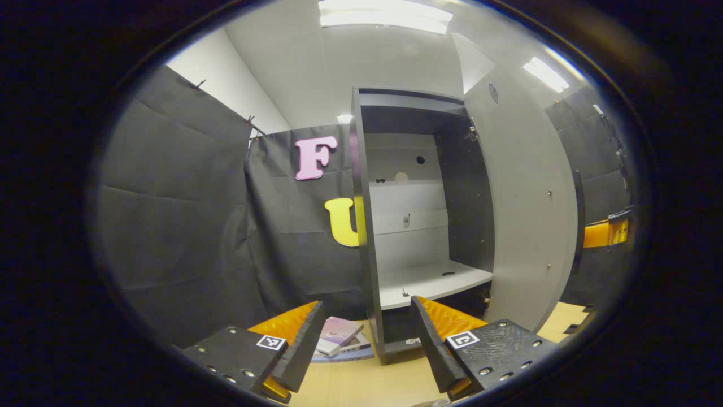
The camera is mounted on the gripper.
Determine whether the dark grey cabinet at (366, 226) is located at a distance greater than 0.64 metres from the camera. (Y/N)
N
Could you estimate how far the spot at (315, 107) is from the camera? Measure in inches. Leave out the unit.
89.9
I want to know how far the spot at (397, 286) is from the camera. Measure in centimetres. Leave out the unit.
49.5
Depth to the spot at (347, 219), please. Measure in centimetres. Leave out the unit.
99.9
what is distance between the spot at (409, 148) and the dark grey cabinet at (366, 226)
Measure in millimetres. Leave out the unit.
530
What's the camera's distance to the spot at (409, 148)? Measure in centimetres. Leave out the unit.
72.8
